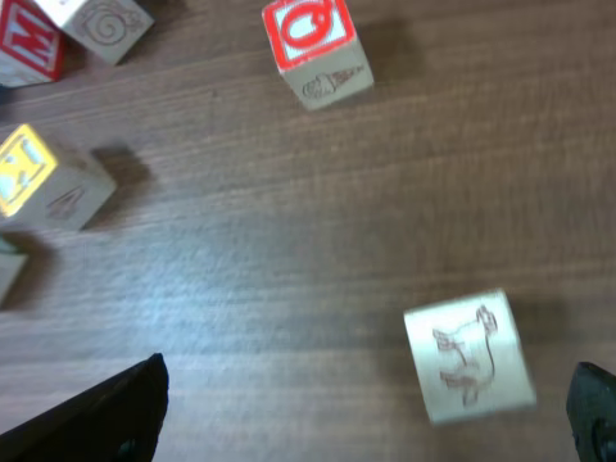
left or right of the jaws: the animal cube @ x=322, y=63
Answer:
Left
How far would the fingers have to move in a straight line to touch the animal drawing @ x=465, y=342? Report lengths in centimeters. Roughly is fine.
Answer:
Roughly 3 centimetres
Please report the up or down distance, in the wrist camera image, between the gripper's pointing line and the animal cube @ x=322, y=63. Report lengths in centimeters. Roughly is fine.
Answer:
6 centimetres up
